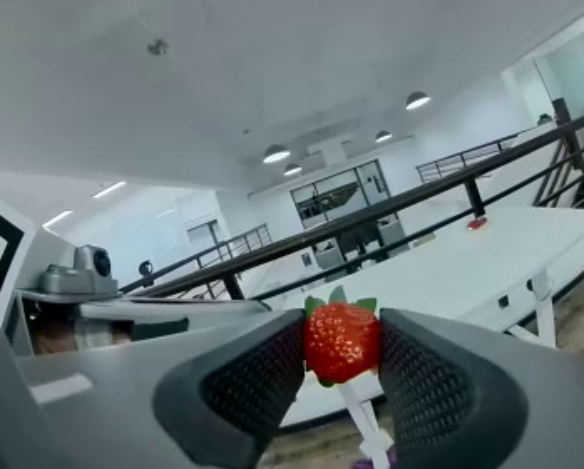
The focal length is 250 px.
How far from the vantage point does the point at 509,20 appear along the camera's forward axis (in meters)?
2.062

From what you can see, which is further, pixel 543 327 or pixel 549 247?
pixel 543 327

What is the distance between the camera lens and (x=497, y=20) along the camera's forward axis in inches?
88.67

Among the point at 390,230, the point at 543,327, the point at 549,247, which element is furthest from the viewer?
the point at 390,230

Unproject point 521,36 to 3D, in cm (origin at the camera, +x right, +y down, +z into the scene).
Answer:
(335.0, -291.6, 204.4)

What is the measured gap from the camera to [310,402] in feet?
4.731

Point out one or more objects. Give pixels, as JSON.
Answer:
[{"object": "strawberry", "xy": [342, 340]}]

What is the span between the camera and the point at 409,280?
862 millimetres

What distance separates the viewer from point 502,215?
932 millimetres

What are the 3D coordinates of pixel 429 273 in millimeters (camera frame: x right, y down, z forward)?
(484, 157, 828)

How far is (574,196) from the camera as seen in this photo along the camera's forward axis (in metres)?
2.242

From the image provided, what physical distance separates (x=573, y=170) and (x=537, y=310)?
12.213ft

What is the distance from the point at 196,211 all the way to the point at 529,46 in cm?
745.0

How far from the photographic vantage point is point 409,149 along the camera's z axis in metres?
7.715

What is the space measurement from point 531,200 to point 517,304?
239.7cm

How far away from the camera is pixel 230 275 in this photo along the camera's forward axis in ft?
4.424

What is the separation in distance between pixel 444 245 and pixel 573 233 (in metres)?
0.527
